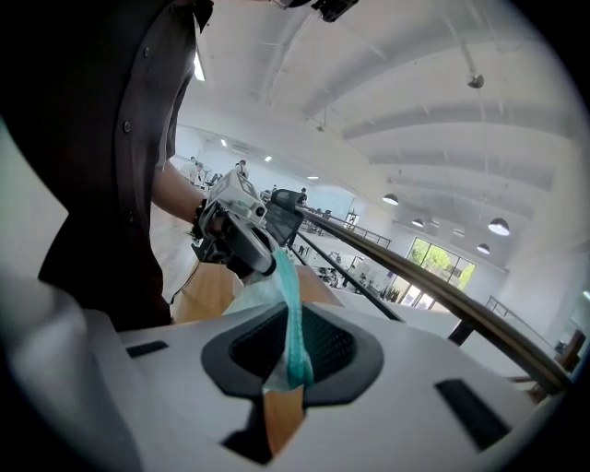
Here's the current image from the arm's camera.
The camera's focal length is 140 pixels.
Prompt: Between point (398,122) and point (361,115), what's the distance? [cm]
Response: About 91.1 cm.

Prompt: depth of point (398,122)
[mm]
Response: Depth: 2231 mm.

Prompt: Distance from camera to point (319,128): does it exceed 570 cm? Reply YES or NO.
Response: NO

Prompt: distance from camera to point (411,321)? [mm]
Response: Its depth is about 1218 mm.

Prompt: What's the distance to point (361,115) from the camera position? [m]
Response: The camera is 2.646 m from point (361,115).

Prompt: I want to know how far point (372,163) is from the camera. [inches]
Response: The camera is 179.0 in from point (372,163).

